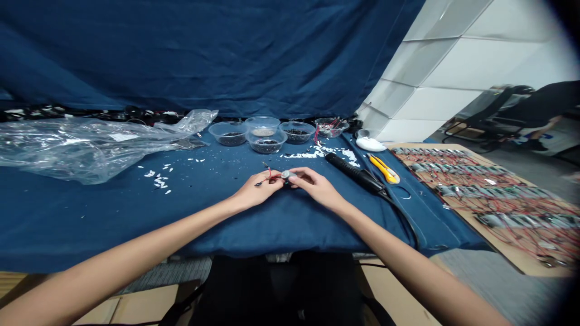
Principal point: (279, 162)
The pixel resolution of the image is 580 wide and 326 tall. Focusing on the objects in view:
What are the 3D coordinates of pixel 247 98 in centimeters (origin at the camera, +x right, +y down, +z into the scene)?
(-13.1, -35.4, 59.4)

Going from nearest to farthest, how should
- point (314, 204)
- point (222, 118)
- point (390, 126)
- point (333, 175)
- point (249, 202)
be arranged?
point (249, 202)
point (314, 204)
point (333, 175)
point (390, 126)
point (222, 118)

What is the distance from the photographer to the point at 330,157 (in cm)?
46.5

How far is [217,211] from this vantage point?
23.0 cm

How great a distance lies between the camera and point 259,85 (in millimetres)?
549

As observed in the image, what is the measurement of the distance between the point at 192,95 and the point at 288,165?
0.535m

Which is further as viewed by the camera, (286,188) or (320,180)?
(286,188)

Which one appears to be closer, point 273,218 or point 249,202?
point 249,202

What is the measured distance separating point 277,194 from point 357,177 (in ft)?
0.775

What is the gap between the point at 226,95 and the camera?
56.8 centimetres

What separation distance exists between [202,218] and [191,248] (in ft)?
0.397

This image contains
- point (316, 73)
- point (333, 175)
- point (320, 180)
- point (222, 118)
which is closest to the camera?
point (320, 180)

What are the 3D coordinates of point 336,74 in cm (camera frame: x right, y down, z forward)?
(20.3, -41.0, 49.8)

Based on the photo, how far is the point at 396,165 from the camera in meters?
0.483

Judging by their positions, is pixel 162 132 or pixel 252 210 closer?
pixel 252 210

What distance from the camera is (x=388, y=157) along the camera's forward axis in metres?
0.518

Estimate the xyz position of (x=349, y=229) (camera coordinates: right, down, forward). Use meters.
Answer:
(0.146, 0.185, 0.296)

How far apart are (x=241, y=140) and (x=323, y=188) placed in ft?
1.261

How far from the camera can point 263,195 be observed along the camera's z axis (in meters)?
0.264

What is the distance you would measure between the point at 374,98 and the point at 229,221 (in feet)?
2.540

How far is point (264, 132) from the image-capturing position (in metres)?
0.608

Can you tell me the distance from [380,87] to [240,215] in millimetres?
766

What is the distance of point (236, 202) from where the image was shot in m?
0.244
